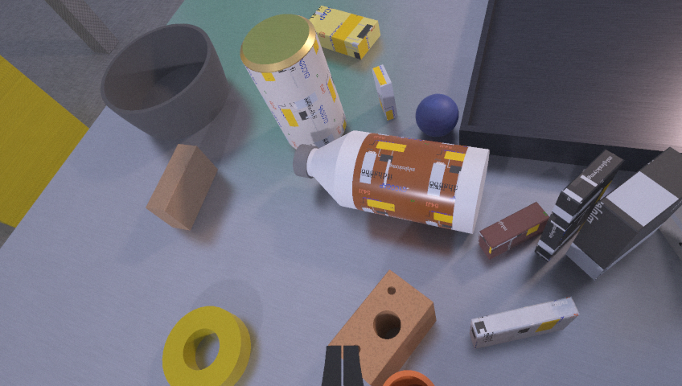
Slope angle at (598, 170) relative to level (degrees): 0
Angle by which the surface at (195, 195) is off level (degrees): 90
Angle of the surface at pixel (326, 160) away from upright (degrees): 51
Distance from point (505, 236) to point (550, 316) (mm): 71
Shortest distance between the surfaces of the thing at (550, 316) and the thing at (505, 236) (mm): 51
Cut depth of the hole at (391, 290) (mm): 5
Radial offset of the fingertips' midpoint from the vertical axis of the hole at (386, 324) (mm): 41
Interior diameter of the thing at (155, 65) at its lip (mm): 126
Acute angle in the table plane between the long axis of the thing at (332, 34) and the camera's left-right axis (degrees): 35
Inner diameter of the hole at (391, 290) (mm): 6
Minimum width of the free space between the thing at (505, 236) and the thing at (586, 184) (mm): 5
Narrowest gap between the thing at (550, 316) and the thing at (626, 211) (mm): 39
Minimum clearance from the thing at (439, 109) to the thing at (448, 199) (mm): 28
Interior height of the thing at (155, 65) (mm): 53
